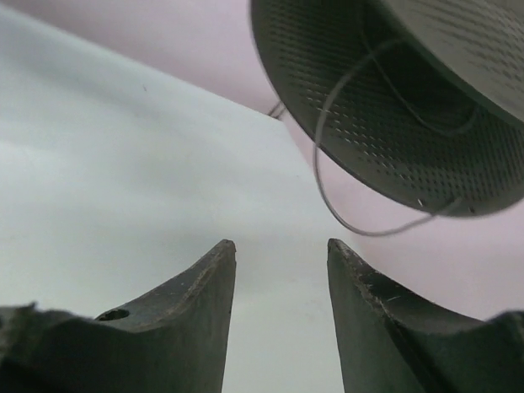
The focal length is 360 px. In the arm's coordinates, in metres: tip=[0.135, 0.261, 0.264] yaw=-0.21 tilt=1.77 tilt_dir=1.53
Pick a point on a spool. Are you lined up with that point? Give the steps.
Spool: pixel (508, 62)
Spot straight below the gripper: (280, 245)
Error right in the picture ≈ 0.008 m
Error up in the picture ≈ 0.004 m
Picture right, in the arm's axes = (cos(yaw), sin(yaw)) = (cos(-0.21), sin(-0.21)) = (0.978, -0.208)
Picture up, in the arm's axes = (-sin(yaw), cos(yaw)) = (0.208, 0.978)
Move = error right × picture right + error up × picture up = 0.008 × (0.978, -0.208) + 0.004 × (0.208, 0.978) = (0.009, 0.002) m
Target = tip + move = (0.135, 0.261) + (0.009, 0.002) = (0.144, 0.263) m
Length of the move = √(0.009² + 0.002²) = 0.009 m
Lined up (within 0.02 m)? 0.009 < 0.02, so yes
